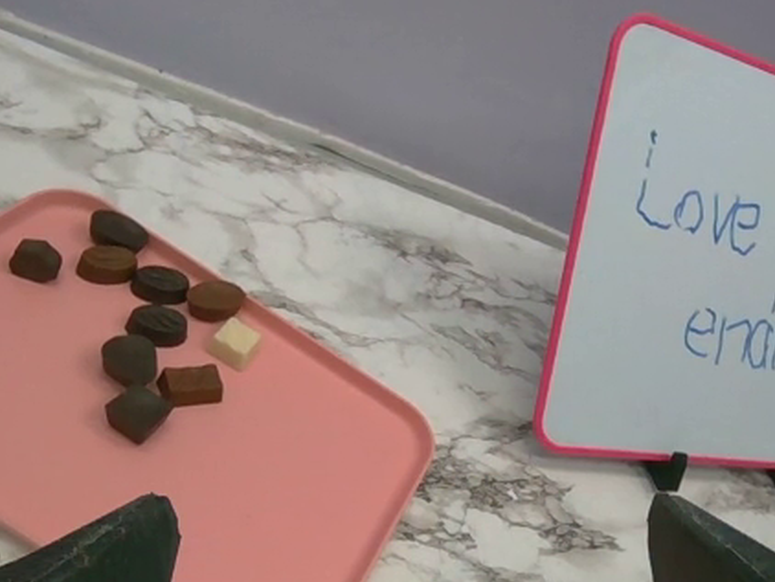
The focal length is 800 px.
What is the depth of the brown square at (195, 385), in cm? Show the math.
Real size ≈ 3.5 cm
Endpoints: (158, 388), (221, 383)
Size in pixels = √((221 − 158)² + (388 − 383)²) = 63 px
Distance = focal length × real size ÷ size in pixels = 800 × 3.5 ÷ 63 = 44.4 cm
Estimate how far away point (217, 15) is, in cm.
63.8
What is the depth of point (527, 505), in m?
0.555
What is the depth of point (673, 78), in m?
0.538
